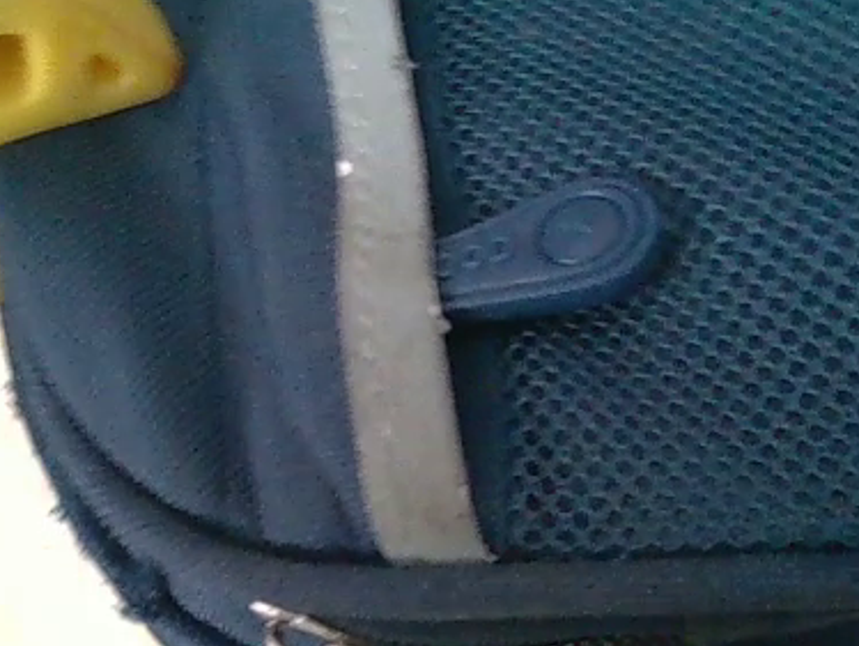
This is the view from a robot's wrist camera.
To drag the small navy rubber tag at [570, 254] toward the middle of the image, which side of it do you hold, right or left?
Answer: Left
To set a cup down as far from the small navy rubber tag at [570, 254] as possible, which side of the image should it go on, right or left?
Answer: Left
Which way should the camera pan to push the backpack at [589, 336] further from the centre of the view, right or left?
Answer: Left
